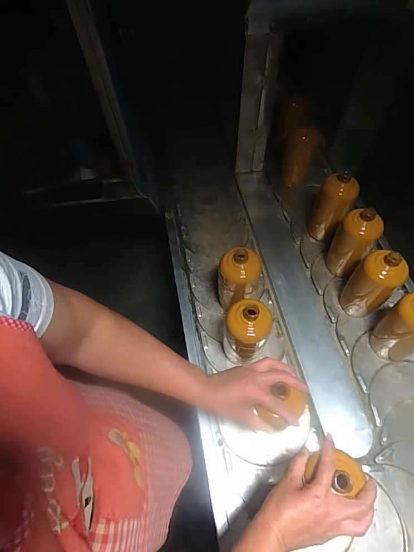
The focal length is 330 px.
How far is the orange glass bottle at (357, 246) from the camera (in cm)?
73.5
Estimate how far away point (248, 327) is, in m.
0.59
